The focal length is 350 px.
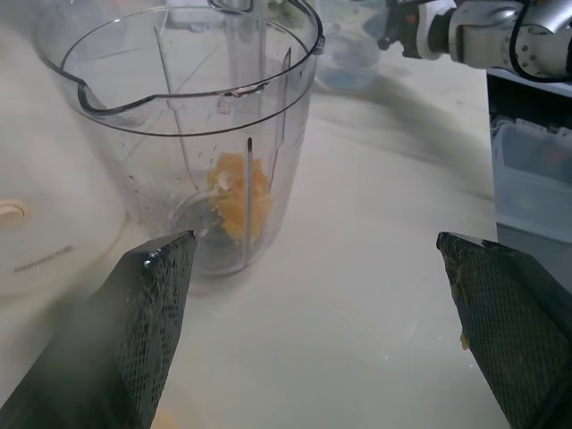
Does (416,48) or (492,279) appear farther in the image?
(416,48)

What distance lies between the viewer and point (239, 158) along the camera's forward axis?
16.7cm

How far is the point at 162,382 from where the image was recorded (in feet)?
0.238

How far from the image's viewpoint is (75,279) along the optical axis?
27.1 centimetres

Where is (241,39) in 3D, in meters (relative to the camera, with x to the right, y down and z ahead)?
(-0.026, -0.110, 0.219)

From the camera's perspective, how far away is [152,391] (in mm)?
67

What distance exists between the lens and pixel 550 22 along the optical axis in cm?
29.4

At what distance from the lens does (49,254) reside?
24.6 cm

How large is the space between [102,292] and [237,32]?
0.200 meters

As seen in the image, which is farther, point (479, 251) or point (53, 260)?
point (53, 260)

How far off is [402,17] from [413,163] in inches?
7.03

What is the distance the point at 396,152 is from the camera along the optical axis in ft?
1.260

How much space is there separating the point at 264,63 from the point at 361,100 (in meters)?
0.248

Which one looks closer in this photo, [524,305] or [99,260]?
[524,305]

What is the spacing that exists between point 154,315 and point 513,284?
0.071 metres

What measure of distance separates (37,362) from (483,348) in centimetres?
8.7

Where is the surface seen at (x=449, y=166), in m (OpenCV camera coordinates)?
(0.178, -0.052, 0.376)

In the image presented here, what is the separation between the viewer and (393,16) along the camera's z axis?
41.4 cm

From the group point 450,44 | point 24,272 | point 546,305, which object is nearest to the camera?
point 546,305

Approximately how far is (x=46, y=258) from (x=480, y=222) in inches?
14.38

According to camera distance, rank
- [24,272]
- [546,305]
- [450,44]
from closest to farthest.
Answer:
[546,305]
[24,272]
[450,44]

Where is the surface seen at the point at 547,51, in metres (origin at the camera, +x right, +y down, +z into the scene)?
(0.229, -0.143, 0.300)

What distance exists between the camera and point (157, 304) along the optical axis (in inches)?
2.77
